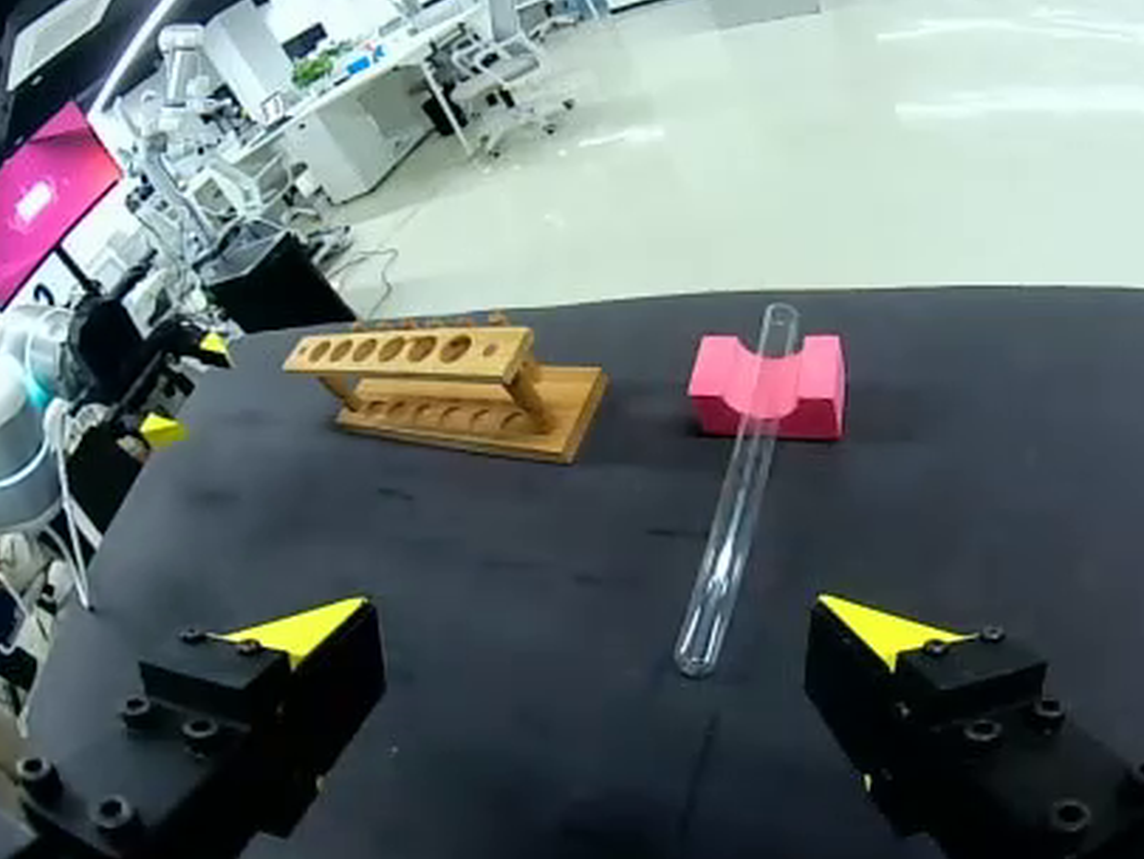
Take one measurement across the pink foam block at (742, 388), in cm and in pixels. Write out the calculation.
Physical size ~ 8.2 cm
Edges: (687, 388), (843, 388)
Apparent size = 843 - 687 = 156 px
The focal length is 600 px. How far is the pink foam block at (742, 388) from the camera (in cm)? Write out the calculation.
Distance from the camera = focal length * physical size / apparent size = 600 * 8.2 / 156 = 31.5 cm
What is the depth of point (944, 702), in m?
0.061
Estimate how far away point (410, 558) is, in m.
0.361
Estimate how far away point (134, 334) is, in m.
0.428
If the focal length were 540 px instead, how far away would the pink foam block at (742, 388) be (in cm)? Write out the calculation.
Distance from the camera = focal length * physical size / apparent size = 540 * 8.2 / 156 = 28.4 cm
